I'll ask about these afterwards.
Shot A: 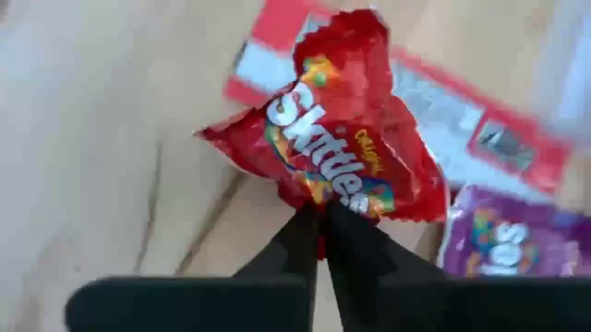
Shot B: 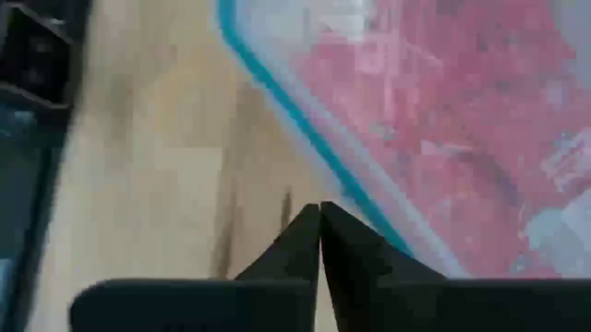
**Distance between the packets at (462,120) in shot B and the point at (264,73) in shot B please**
124 millimeters.

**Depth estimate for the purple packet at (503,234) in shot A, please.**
135 millimeters.

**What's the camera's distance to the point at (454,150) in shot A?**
140 millimeters.

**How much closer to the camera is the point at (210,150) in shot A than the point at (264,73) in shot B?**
58 millimeters.

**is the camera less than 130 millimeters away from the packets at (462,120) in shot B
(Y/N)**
N.

